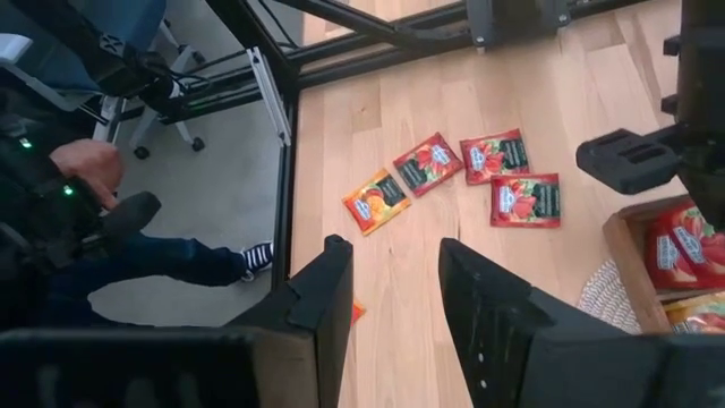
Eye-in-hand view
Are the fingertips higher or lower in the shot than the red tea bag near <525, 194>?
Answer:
The fingertips are lower in the shot.
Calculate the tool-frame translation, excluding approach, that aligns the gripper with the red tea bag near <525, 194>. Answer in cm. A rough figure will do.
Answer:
It's 19 centimeters to the right and 9 centimeters down.
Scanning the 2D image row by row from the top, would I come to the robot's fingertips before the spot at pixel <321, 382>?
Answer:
Yes.
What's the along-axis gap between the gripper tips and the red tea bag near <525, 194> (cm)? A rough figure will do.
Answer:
32 centimeters ahead.
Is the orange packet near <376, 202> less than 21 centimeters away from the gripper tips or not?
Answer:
no
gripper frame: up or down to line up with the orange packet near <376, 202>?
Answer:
Shift down.
